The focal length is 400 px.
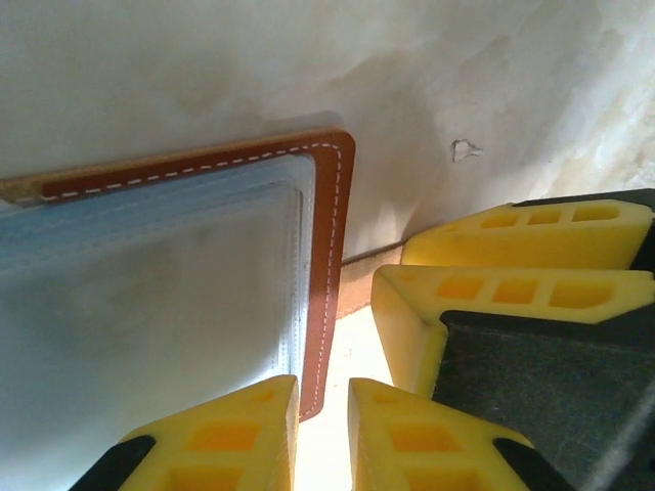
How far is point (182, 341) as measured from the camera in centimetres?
8.8

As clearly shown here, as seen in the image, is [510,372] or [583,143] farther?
[583,143]

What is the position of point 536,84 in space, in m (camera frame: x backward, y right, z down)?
(-0.123, 0.067, -0.051)

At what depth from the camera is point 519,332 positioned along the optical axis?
69 millimetres

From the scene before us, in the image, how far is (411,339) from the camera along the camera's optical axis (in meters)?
0.09

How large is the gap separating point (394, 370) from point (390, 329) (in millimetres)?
10

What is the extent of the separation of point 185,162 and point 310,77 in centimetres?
2.9

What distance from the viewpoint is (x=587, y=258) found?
100mm

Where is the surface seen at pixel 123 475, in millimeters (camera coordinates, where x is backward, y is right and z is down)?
(-55, -27, 31)

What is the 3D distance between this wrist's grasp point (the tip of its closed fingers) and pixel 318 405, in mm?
62

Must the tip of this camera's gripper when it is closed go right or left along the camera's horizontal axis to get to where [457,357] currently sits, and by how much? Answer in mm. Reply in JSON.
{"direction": "right", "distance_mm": 26}

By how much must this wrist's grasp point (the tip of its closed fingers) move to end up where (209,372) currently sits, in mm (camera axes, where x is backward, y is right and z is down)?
(-5, -28, -4)

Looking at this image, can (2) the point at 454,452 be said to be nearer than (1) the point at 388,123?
Yes

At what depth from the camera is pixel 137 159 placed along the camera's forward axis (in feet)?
0.22

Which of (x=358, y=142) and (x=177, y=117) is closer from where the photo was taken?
(x=177, y=117)

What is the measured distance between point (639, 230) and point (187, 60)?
0.334 feet

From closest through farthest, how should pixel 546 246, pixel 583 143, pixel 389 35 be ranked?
pixel 389 35 → pixel 546 246 → pixel 583 143

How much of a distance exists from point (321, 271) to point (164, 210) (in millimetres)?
46

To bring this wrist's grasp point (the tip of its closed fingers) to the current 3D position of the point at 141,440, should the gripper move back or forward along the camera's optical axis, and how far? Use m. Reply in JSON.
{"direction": "back", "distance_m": 0.031}

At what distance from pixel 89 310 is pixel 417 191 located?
0.09m

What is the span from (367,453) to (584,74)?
145mm

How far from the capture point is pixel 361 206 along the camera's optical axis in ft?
0.35

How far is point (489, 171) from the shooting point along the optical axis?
0.442 ft

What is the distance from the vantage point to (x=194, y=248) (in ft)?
0.26

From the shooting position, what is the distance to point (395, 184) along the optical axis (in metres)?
0.11

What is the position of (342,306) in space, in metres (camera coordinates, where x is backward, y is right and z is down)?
(-0.126, 0.007, 0.018)

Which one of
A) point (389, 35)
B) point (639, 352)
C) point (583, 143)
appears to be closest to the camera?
point (639, 352)
